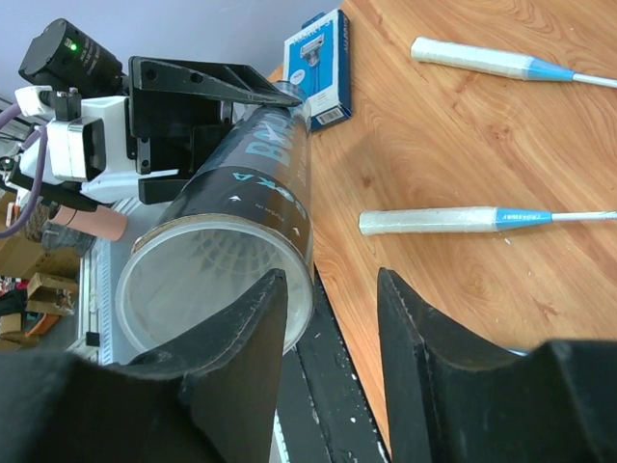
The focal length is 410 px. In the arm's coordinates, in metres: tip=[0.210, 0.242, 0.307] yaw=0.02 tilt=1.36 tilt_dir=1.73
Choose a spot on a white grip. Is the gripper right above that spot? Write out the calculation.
White grip: pixel (448, 219)
Going straight down, the gripper lands at: (315, 279)
Offset right in the picture ≈ -0.029 m, after correcting for the viewing angle (in raw pixels, the point is right of the landing spot)
Offset up in the picture ≈ 0.145 m
Picture right, in the arm's axes = (cos(yaw), sin(yaw)) = (cos(0.02), sin(0.02)) = (1.000, 0.020)
Picture up, in the arm's axes = (-sin(yaw), cos(yaw)) = (-0.020, 1.000)
Move = offset right * picture right + offset up * picture up = -0.029 * (1.000, 0.020) + 0.145 * (-0.020, 1.000) = (-0.032, 0.144) m
Target = tip + move = (0.210, 0.242) + (-0.032, 0.144) = (0.178, 0.386) m
Length of the move = sqrt((-0.032)^2 + 0.144^2) = 0.148 m
Lined up (within 0.02 m)? 0.148 >= 0.02, so no
